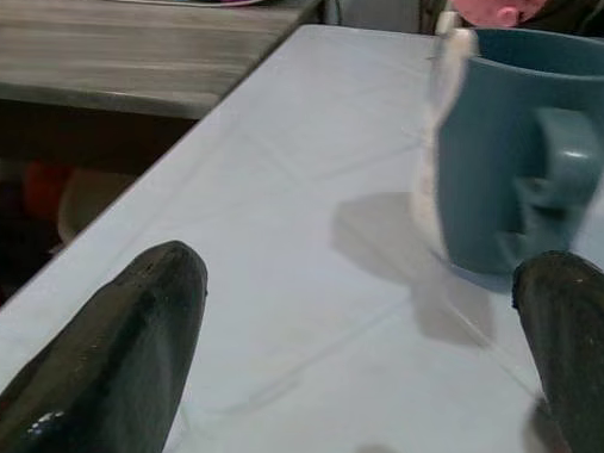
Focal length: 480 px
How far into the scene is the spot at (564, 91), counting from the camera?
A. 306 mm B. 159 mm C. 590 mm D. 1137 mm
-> B
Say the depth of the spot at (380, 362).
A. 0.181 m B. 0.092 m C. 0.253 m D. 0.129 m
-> A
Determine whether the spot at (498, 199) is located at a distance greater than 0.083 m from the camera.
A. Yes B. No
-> A
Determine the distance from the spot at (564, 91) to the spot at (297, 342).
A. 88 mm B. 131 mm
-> B
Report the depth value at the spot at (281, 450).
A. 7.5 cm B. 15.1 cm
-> B
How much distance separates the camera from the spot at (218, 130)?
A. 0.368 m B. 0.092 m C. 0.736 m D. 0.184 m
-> A
